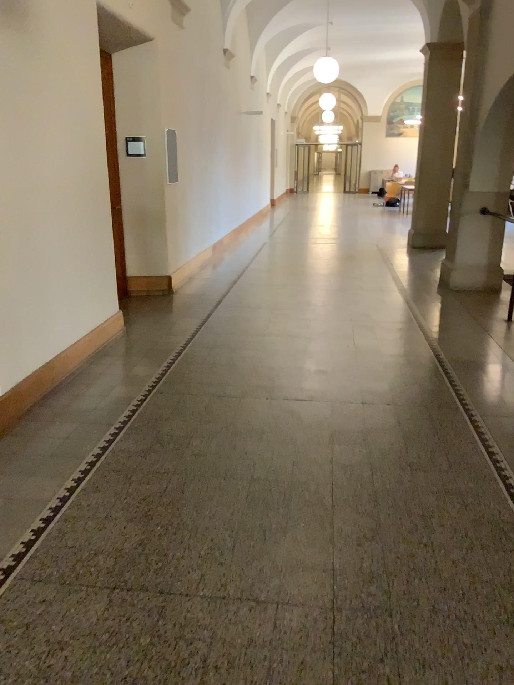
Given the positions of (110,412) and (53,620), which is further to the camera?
(110,412)

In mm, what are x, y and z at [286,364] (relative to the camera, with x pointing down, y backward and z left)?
(221, -4363, -233)

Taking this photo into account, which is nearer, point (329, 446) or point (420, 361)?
point (329, 446)

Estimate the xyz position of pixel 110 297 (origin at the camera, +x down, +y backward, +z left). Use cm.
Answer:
(-33, -492, 126)

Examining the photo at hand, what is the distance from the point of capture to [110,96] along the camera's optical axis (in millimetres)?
4824

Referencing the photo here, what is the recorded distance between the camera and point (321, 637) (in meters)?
1.90

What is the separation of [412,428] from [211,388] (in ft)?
4.49

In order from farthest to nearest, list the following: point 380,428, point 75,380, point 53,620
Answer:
point 75,380 → point 380,428 → point 53,620

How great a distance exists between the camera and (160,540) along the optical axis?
93.5 inches

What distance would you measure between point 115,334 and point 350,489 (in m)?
2.87

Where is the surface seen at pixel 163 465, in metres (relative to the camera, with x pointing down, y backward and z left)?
(0.67, -2.95, 0.48)

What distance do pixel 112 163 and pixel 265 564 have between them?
12.4 feet

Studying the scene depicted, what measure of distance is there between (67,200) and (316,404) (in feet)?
7.28

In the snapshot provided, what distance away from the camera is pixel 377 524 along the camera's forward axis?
248 cm

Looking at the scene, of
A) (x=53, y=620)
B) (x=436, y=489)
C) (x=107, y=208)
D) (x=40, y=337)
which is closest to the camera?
(x=53, y=620)

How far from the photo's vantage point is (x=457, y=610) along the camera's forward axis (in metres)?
2.00

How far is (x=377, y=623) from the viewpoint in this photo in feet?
6.40

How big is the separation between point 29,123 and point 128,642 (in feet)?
9.57

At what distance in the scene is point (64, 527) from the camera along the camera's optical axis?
8.07 ft

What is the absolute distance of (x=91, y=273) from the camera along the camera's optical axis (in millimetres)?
4477

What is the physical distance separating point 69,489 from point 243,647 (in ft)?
4.12

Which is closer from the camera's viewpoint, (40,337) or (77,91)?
(40,337)

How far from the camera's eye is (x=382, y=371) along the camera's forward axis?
165 inches
